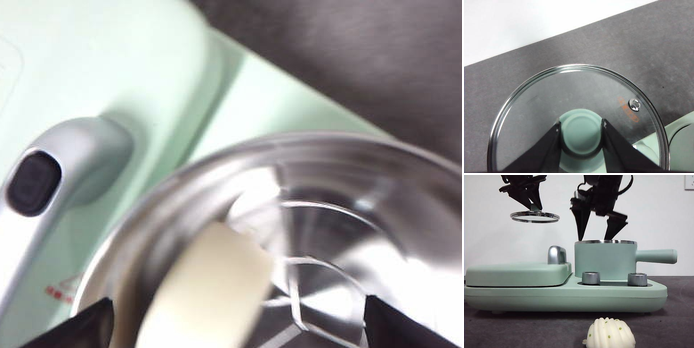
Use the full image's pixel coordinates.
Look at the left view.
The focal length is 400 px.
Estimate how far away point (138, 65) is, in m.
0.164
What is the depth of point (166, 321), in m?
0.137
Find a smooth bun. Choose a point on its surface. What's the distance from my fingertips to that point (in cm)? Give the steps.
Where the fingertips would meet: pixel (241, 310), depth ≈ 12.3 cm
Smooth bun: pixel (202, 309), depth ≈ 13.4 cm
Ahead = object depth - fingertip depth = 13.4 - 12.3 = 1.1 cm
Right of the fingertips ≈ -1.3 cm
Down from the fingertips ≈ 0.2 cm
Distance = sqrt(ahead^2 + right^2 + down^2) = sqrt(1.1^2 + (-1.3)^2 + 0.2^2) = 1.7 cm
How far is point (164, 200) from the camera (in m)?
0.128
